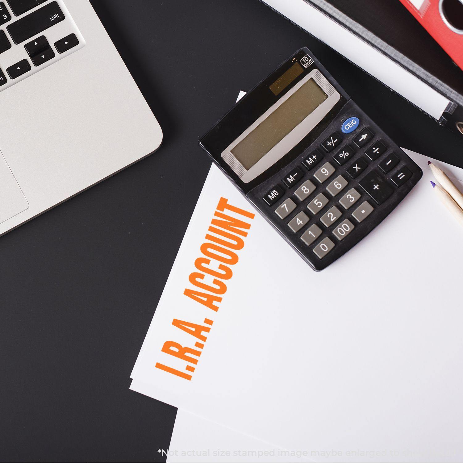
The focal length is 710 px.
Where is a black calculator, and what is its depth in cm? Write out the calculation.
Location: (310, 160)
Edge pixels: (248, 94), (373, 227)
Span in the image = √((373 − 248)² + (227 − 94)²) = 183 px
Actual span ≈ 12.4 cm
Distance from the camera = focal length × actual span ÷ span in the image = 710 × 12.4 ÷ 183 = 48.1 cm
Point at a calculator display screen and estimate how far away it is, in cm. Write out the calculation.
Location: (279, 124)
Edge pixels: (238, 160), (320, 87)
Span in the image = √((320 − 238)² + (160 − 87)²) = 110 px
Actual span ≈ 7.5 cm
Distance from the camera = focal length × actual span ÷ span in the image = 710 × 7.5 ÷ 110 = 48.4 cm
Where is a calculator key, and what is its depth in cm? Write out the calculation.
Location: (376, 187)
Edge pixels: (364, 176), (387, 198)
Span in the image = √((387 − 364)² + (198 − 176)²) = 32 px
Actual span ≈ 2.1 cm
Distance from the camera = focal length × actual span ÷ span in the image = 710 × 2.1 ÷ 32 = 46.6 cm
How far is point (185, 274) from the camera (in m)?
0.499
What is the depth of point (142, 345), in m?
0.497
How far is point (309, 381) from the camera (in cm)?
48.9
